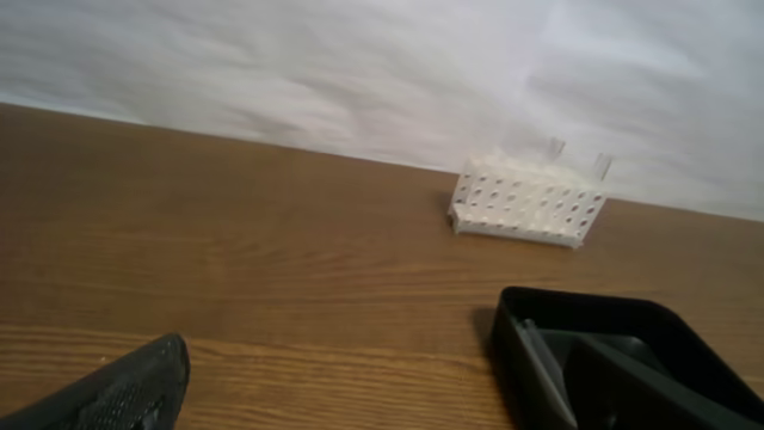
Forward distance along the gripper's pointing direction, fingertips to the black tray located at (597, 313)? 8.7 inches forward.
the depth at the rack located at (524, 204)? It's about 19.0 inches away.
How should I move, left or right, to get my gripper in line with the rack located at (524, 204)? It's right for the rack located at (524, 204).
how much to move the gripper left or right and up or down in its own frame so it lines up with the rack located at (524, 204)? To line the gripper up with the rack located at (524, 204) in its own frame, it should move 6.9 inches to the right and 5.0 inches down.
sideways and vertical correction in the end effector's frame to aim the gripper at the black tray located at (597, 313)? Shift 8.1 inches to the right and 6.7 inches down.
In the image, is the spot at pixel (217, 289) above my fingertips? Yes.
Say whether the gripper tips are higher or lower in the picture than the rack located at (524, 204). In the picture, the gripper tips appear lower than the rack located at (524, 204).
